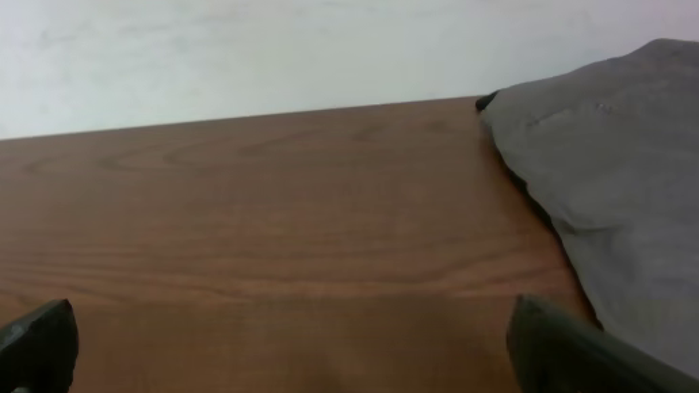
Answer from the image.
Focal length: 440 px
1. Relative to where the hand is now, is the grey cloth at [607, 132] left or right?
right
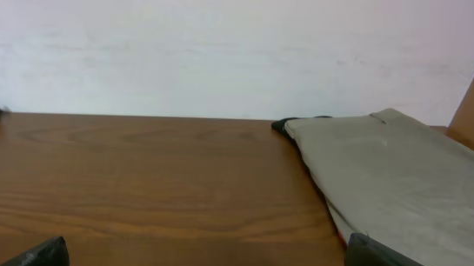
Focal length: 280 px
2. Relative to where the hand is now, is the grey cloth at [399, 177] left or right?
right
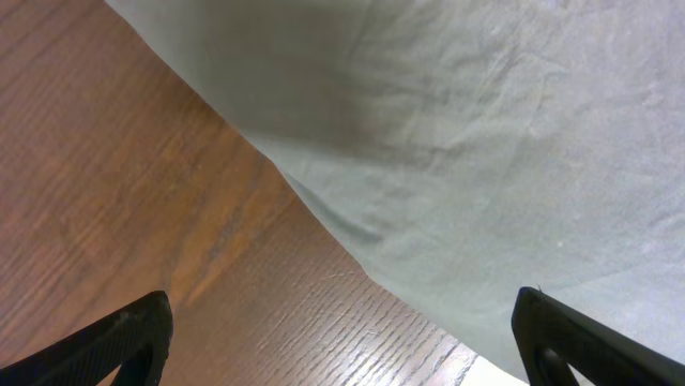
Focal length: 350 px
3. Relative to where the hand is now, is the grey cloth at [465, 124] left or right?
right
